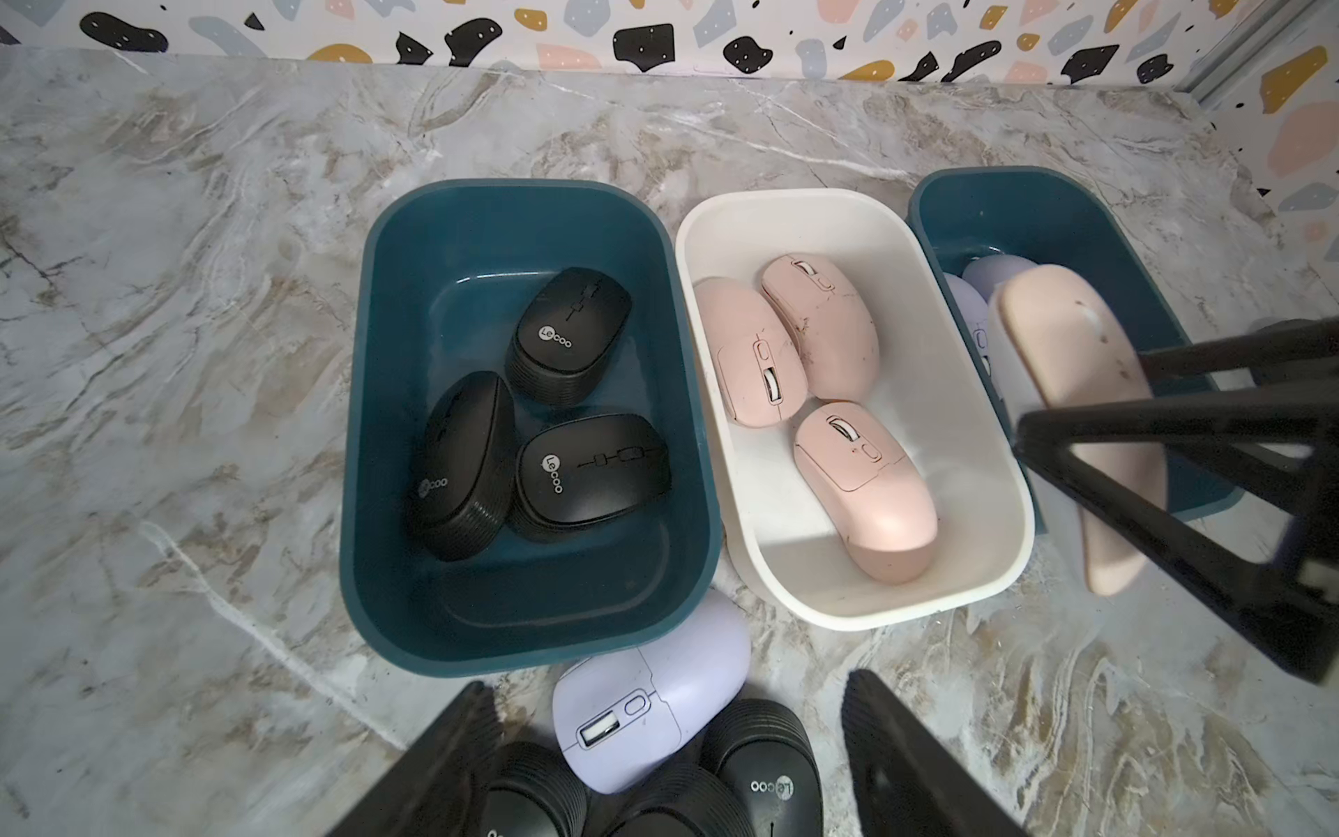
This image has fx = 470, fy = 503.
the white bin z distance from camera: 0.28 meters.
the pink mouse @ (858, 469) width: 0.06 meters.
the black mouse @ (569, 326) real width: 0.06 meters.
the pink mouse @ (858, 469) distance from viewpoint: 0.27 meters.
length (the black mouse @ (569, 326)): 0.09 meters.
